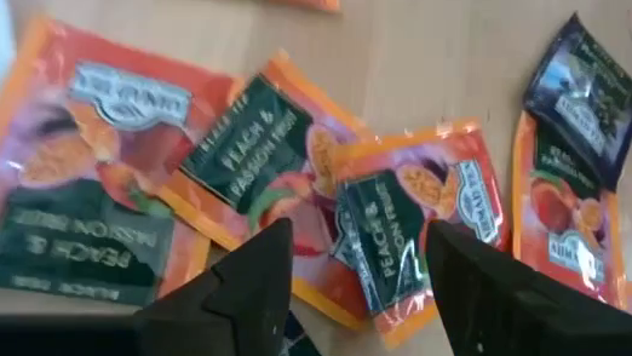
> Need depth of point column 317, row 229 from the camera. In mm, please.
about 126 mm
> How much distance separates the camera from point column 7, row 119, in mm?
about 108 mm
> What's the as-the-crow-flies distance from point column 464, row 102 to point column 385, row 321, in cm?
about 9.9 cm
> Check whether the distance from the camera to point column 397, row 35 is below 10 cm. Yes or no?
no
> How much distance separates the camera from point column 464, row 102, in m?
about 0.168 m
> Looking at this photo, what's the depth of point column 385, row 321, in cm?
about 12.4 cm
